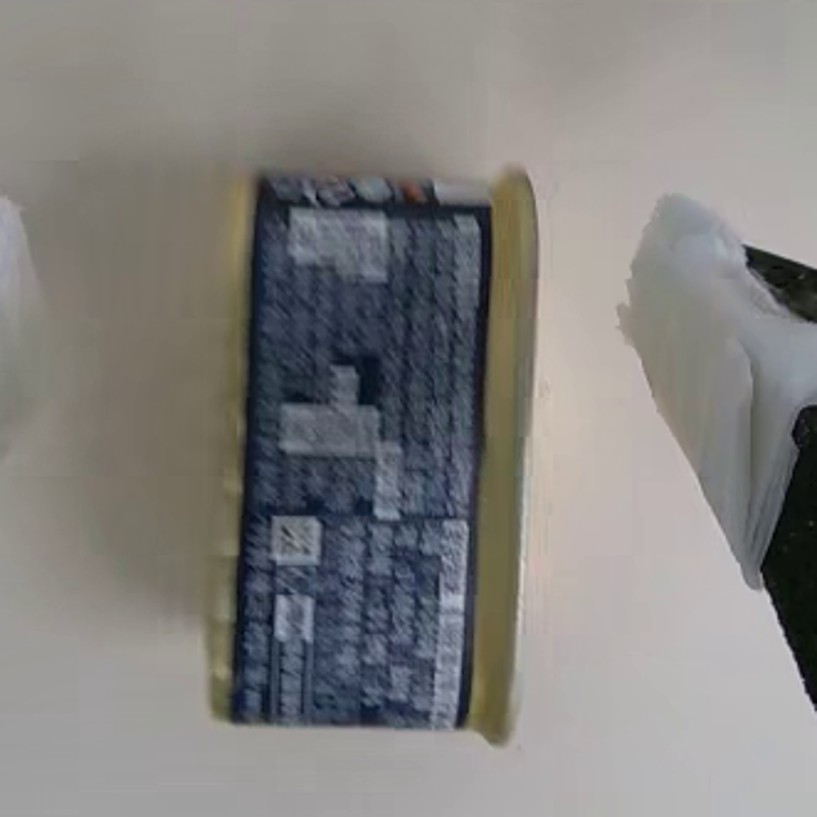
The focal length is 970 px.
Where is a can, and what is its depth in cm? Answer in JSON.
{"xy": [386, 292], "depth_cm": 14.6}
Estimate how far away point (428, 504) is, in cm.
14.7
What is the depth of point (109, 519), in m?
0.206
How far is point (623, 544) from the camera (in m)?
0.223
